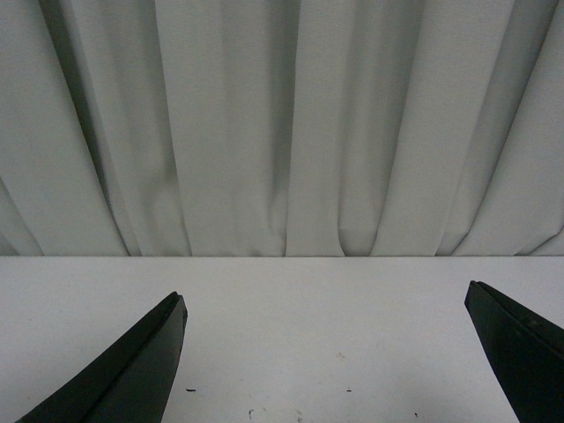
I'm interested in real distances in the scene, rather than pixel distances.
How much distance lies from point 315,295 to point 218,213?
170 mm

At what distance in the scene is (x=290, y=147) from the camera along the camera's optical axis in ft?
1.397

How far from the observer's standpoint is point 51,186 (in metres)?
0.464

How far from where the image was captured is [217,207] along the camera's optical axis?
1.544 ft

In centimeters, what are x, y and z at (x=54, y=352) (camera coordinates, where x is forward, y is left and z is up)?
(39.4, 25.9, -15.5)

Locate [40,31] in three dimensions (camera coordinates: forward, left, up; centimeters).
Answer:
(36.3, 25.2, 19.3)

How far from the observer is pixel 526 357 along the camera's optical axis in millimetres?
75

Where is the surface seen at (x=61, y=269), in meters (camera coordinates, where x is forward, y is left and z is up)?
(0.517, 0.328, -0.079)

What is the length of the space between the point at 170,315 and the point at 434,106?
0.371m

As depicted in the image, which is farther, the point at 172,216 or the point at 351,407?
the point at 172,216

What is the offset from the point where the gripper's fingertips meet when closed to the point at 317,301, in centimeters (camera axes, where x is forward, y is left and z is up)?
(35.2, -3.8, -8.8)

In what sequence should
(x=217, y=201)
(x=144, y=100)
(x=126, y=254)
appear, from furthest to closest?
1. (x=126, y=254)
2. (x=217, y=201)
3. (x=144, y=100)

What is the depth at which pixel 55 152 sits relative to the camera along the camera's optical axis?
1.419 ft

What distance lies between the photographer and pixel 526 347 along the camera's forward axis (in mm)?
74

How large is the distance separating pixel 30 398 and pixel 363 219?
1.406 feet

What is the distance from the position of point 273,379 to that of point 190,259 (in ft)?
0.787

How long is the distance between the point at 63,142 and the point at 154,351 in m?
0.434

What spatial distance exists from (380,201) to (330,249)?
104 mm

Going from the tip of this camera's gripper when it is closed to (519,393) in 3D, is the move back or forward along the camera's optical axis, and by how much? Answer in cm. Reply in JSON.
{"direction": "back", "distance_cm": 2.2}

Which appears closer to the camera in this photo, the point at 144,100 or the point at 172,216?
the point at 144,100

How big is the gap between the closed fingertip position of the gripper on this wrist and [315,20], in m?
0.310

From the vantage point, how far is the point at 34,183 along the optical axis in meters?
0.462

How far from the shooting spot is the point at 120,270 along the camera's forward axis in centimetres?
51.5

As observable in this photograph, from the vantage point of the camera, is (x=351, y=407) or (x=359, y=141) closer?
(x=351, y=407)

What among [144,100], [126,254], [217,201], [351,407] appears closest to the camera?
[351,407]

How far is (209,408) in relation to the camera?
328 mm

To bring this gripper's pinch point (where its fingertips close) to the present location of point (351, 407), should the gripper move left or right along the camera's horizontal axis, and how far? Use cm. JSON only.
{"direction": "right", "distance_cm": 5.7}
